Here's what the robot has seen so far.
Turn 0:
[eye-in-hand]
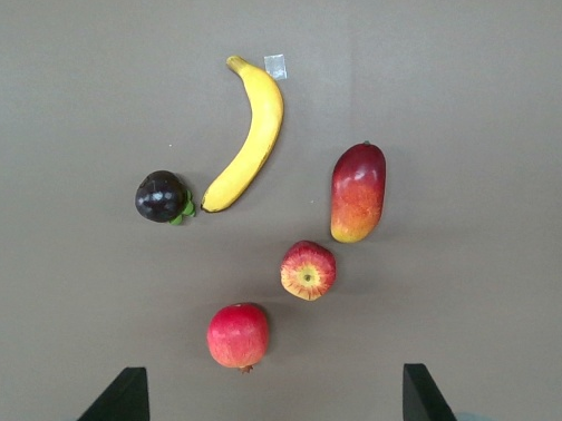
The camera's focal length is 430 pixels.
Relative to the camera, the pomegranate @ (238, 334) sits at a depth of 52.5 cm.
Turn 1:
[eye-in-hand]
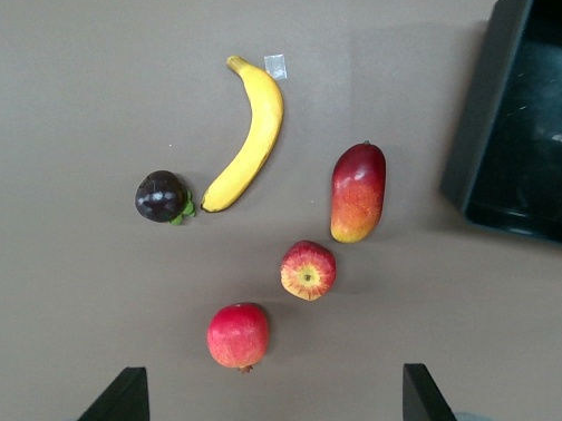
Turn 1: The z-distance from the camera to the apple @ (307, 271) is 50.7 cm.
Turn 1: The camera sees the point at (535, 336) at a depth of 56.0 cm.
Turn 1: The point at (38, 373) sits 62.5 cm from the camera.
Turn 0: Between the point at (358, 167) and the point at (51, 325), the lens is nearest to the point at (358, 167).
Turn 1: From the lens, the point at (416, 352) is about 57.6 cm away.
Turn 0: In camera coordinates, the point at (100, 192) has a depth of 57.1 cm.
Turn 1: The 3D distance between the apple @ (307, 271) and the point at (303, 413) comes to 23.6 cm.
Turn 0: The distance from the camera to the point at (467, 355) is 57.2 cm.
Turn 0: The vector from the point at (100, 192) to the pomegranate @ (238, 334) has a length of 25.5 cm.
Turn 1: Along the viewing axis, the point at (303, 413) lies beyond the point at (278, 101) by 9.5 cm.
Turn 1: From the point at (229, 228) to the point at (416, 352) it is 30.3 cm.
